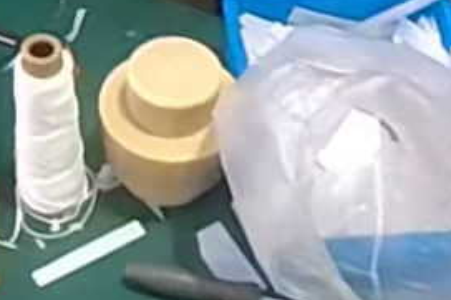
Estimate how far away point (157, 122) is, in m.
0.746
